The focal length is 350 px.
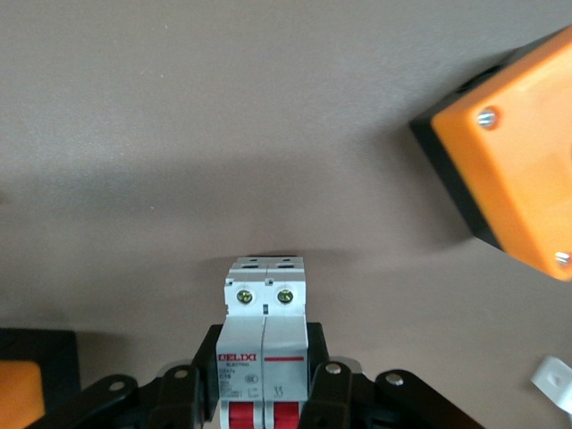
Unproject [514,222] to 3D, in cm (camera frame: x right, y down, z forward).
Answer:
(8.8, 0.3, 13.3)

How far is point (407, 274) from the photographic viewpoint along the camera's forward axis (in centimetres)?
19.5

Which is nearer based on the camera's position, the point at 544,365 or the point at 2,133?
the point at 2,133

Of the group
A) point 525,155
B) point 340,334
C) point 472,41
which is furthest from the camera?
point 340,334

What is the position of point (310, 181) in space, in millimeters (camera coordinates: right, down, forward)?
(12, -18, 186)

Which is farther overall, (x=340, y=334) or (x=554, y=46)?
(x=340, y=334)

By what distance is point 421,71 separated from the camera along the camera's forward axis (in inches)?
6.83

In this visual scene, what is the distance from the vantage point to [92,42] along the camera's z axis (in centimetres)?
17.3

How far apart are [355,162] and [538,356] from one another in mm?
161

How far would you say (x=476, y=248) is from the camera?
19.1cm

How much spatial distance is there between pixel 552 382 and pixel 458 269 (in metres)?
0.091

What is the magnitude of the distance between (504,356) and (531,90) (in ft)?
0.528

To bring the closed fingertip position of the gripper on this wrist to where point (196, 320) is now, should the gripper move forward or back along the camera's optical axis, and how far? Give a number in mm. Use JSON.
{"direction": "forward", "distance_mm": 39}

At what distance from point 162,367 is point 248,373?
0.338ft

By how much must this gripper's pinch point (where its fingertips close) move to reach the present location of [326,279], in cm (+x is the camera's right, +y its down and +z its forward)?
(3.3, -2.4, 3.3)

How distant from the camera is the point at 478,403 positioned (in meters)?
0.211

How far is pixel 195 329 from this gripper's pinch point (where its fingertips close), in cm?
6.0

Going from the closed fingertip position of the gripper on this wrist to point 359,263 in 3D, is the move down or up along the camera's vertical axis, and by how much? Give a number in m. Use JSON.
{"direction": "up", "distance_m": 0.033}

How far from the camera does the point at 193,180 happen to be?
0.612 feet

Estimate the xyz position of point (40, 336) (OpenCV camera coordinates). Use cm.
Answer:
(-14.6, 7.1, 20.2)

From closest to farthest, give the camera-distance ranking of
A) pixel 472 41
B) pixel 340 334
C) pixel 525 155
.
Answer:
pixel 525 155 < pixel 472 41 < pixel 340 334

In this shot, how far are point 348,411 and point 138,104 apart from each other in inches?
6.66

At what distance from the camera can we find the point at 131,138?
182mm

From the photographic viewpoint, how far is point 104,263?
19.6cm

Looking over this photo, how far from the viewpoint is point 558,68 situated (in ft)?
0.376

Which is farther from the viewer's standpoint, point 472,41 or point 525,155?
point 472,41

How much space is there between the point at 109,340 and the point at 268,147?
15.0cm
